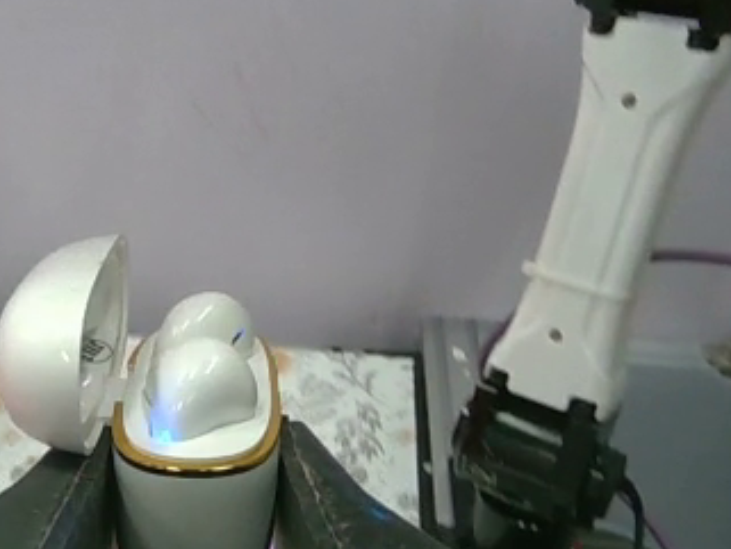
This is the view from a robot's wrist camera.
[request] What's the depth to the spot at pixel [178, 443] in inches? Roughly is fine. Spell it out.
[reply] Four inches.
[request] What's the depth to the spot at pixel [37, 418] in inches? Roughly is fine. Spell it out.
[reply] Four inches.
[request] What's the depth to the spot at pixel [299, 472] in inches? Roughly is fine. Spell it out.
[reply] Four inches.
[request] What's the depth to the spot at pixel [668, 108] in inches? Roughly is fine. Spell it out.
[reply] Seventeen inches.
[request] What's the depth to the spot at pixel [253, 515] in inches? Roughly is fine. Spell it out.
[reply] Five inches.
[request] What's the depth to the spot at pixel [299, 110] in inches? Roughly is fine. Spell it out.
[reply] Twenty-nine inches.
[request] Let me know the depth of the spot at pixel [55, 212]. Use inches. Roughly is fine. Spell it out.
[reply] Thirty inches.
